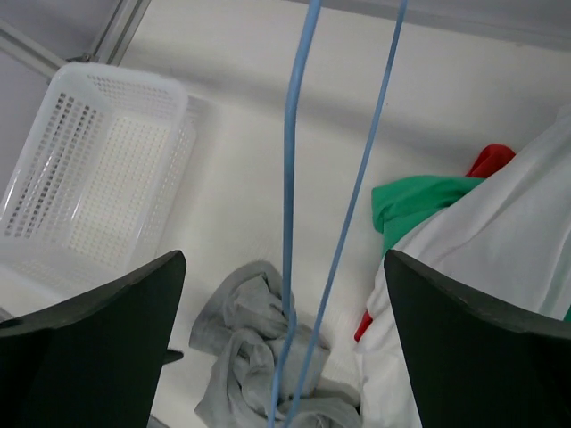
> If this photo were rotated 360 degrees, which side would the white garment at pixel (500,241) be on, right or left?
right
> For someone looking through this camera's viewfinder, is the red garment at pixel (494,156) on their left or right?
right
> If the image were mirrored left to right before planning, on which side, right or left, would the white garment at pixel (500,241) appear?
left
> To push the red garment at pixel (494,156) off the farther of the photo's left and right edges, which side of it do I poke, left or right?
right
